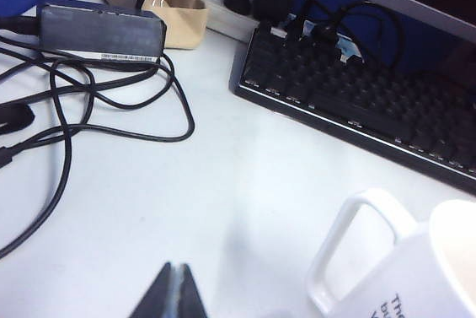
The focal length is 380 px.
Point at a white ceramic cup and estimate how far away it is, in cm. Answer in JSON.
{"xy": [409, 268], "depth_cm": 15.0}
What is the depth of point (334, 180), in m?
0.361
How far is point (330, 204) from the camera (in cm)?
33.2
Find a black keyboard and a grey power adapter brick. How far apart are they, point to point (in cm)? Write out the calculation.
Black keyboard: pixel (358, 103), depth ≈ 42.2 cm
Grey power adapter brick: pixel (101, 31), depth ≈ 34.6 cm
Difference in the image plane ≈ 26.8 cm
Depth difference = 42.2 − 34.6 = 7.6 cm
Total distance = √(difference in the image plane² + depth difference²) = √(26.8² + 7.6²) = 27.9 cm
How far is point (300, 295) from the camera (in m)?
0.253
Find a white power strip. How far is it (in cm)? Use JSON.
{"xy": [226, 16], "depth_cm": 50.1}
